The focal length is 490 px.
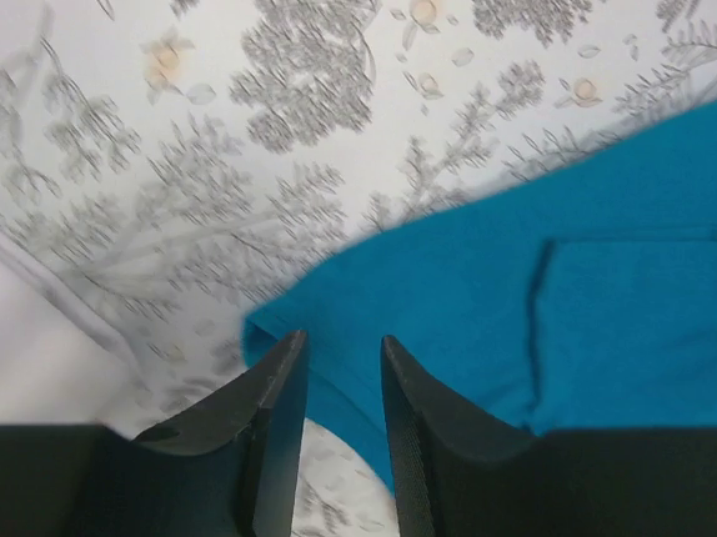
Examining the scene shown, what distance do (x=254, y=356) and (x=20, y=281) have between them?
0.294ft

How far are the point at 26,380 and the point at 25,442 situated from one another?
0.601ft

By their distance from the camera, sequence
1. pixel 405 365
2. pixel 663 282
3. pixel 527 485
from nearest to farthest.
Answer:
pixel 527 485
pixel 405 365
pixel 663 282

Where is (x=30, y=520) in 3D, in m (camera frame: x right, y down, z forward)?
(-0.020, 0.015, 0.029)

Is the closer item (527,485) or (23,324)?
(527,485)

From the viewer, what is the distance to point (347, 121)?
0.620ft

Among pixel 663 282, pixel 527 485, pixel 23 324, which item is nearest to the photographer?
pixel 527 485

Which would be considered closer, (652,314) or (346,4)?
(346,4)

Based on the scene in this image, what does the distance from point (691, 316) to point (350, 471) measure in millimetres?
172

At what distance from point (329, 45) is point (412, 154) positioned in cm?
5.1

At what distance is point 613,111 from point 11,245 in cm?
24.2

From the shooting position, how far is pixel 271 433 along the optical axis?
0.264 feet

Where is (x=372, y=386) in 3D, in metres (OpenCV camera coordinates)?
(0.006, 0.051, 0.212)

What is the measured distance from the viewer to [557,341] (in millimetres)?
219

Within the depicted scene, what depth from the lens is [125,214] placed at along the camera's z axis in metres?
0.184

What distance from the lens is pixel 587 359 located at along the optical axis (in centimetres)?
22.4

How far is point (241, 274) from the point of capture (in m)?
0.195

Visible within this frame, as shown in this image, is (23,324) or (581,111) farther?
(581,111)

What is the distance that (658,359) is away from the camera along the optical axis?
229 millimetres

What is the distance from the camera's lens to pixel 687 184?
214 millimetres

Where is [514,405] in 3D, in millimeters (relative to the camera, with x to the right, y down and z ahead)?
(70, 62, 221)

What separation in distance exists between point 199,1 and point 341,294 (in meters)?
0.120

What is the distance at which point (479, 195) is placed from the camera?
0.662 ft
